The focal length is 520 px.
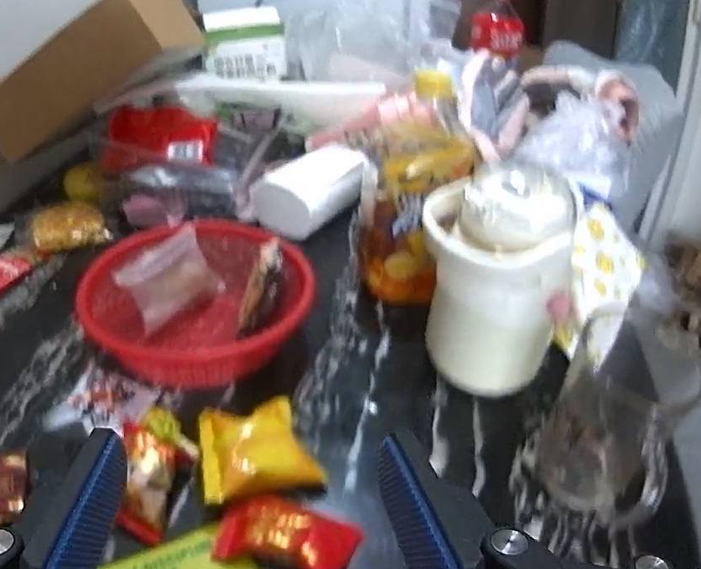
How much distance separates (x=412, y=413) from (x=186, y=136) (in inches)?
16.49

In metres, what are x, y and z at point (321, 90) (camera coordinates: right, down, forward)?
(-0.027, -0.222, 0.563)

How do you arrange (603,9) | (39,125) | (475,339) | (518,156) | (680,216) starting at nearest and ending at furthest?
1. (475,339)
2. (39,125)
3. (518,156)
4. (680,216)
5. (603,9)

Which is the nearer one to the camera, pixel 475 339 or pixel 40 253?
pixel 475 339

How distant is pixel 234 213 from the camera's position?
571mm

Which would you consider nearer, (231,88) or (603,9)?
(231,88)

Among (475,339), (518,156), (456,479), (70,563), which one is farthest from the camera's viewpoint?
(518,156)

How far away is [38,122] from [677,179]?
6.862ft

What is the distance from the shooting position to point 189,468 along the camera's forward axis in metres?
0.307

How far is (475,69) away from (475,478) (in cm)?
56.2

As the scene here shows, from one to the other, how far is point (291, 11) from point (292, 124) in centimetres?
41.2

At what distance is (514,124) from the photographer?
677 mm

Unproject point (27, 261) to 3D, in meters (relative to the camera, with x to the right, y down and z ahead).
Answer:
(-0.338, -0.027, 0.468)

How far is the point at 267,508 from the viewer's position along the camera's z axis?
271mm

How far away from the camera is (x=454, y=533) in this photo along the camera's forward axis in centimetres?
8.5

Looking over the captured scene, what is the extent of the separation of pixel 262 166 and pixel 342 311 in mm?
257

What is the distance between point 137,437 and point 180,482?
0.043 m

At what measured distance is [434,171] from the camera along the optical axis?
393mm

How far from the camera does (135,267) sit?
38.5 cm

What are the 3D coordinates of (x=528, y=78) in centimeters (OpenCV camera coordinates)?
(28.2, -31.0, 71.3)

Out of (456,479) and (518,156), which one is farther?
(518,156)

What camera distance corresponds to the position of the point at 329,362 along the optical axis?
0.401 meters

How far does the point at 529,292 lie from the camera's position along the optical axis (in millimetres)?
314
